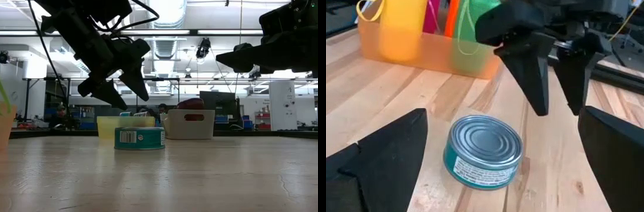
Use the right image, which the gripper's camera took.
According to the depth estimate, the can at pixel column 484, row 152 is 28.3 cm from the camera.
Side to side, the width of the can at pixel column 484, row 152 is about 8.0 cm.
